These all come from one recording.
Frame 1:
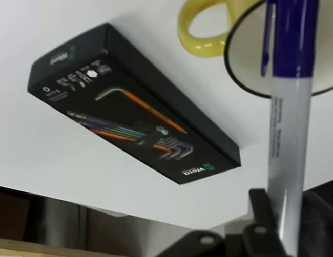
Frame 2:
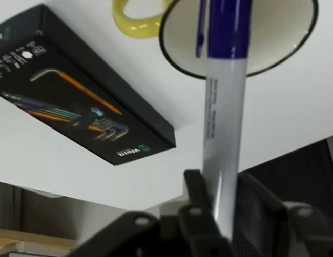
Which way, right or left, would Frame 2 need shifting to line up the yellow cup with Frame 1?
Right
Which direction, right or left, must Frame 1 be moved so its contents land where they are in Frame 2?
Left
